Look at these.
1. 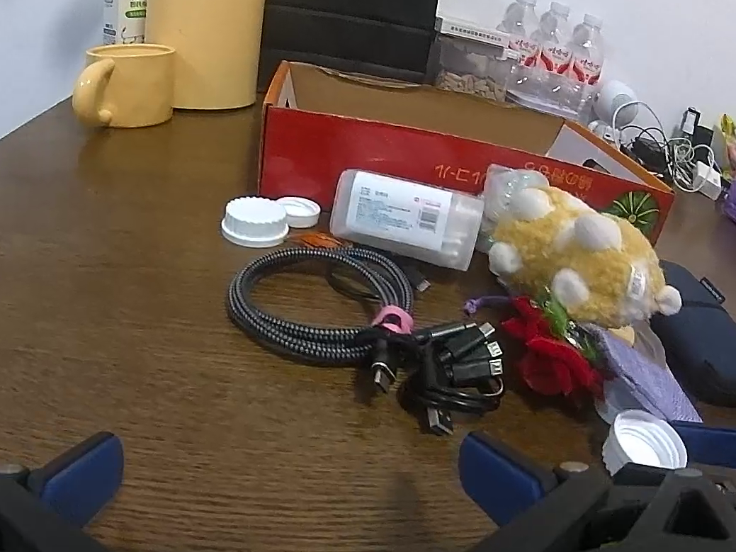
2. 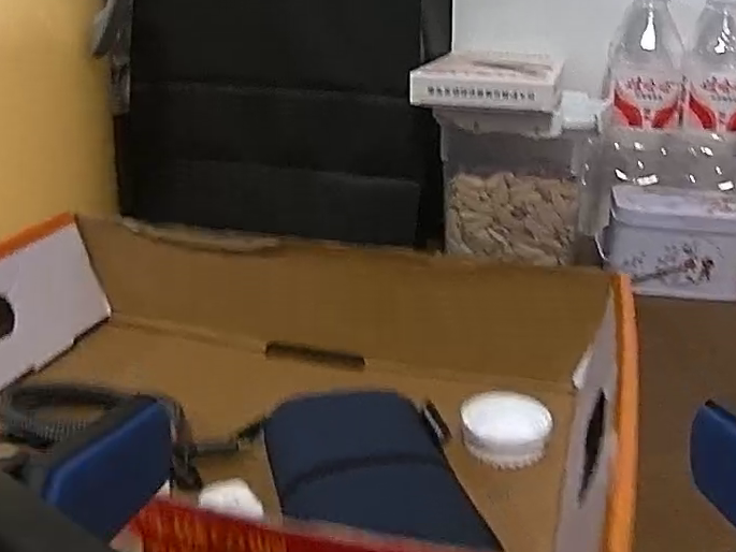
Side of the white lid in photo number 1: right.
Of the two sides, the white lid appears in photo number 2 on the right.
